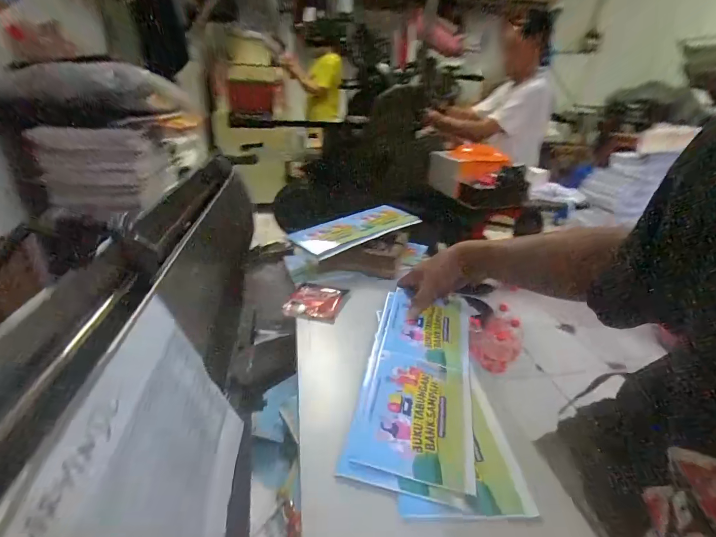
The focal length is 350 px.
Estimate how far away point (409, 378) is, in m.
0.435
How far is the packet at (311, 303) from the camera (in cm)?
58.0
